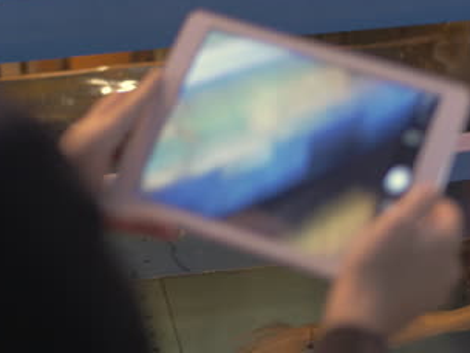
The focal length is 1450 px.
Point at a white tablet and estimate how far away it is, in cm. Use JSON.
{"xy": [283, 143], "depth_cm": 117.8}
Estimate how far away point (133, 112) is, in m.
1.164
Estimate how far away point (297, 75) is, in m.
1.221
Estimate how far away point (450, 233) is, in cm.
109.5
